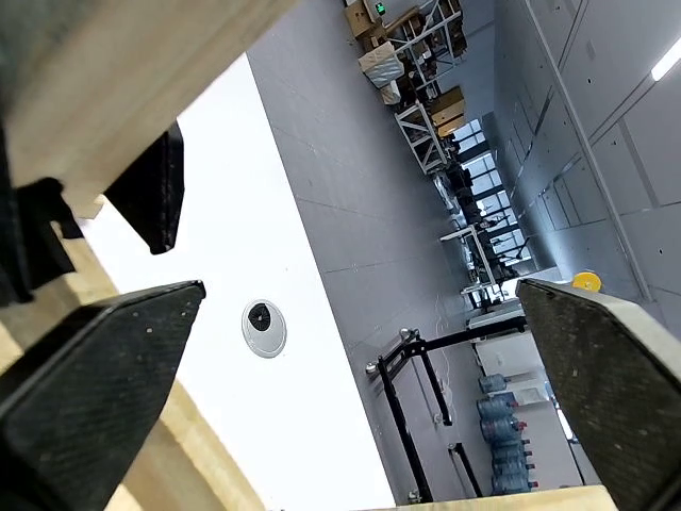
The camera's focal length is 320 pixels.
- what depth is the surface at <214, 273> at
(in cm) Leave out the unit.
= 26.2
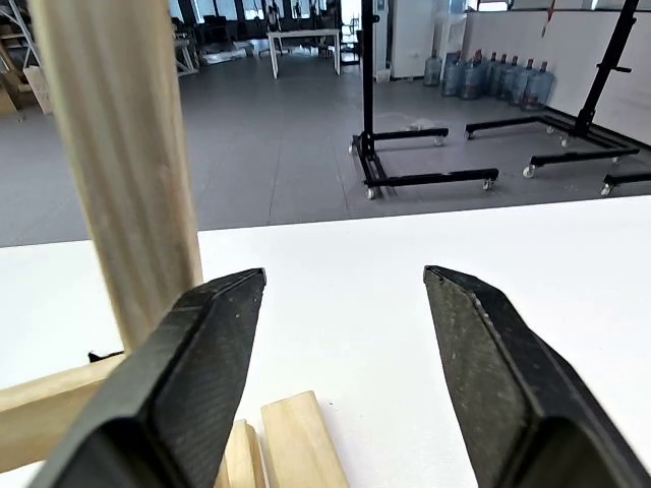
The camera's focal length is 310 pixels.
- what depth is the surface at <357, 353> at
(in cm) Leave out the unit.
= 26.1
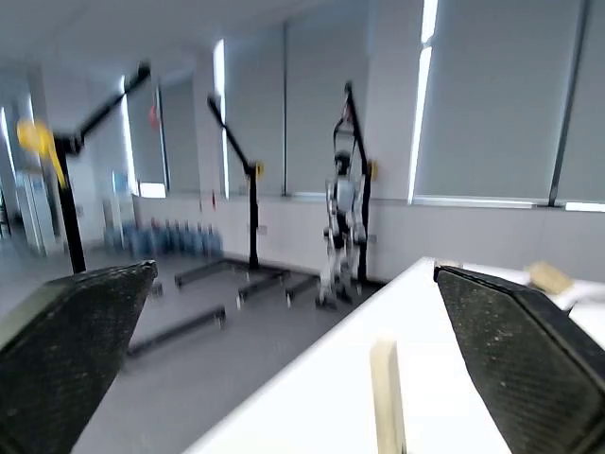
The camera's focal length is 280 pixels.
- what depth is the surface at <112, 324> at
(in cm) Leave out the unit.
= 7.4
